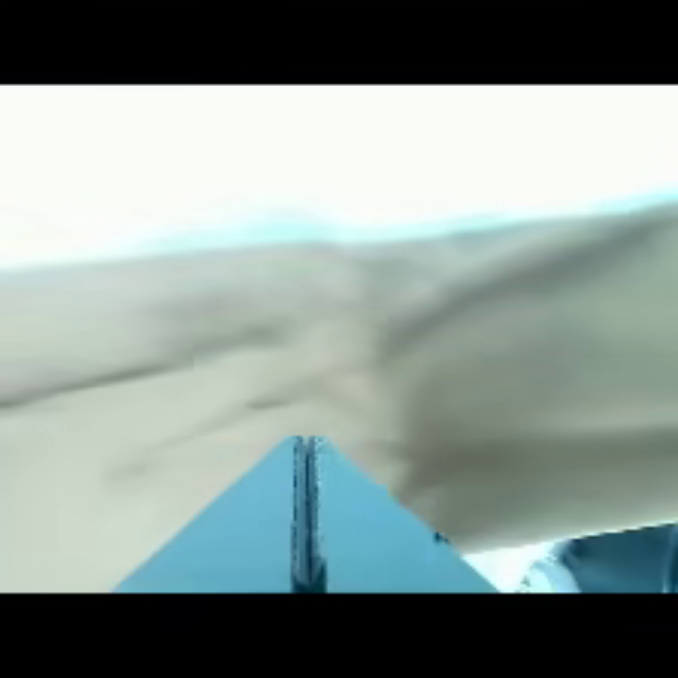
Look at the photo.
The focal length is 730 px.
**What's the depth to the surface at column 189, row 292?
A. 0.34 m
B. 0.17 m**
A

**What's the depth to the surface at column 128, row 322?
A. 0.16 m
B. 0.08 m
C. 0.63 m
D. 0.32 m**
D

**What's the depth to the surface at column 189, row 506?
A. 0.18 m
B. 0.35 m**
B

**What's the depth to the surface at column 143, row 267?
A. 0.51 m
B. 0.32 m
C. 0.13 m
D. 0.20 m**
B

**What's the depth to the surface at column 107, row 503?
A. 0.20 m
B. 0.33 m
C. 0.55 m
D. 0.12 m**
B

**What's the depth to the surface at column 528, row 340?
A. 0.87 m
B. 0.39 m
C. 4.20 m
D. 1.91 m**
B

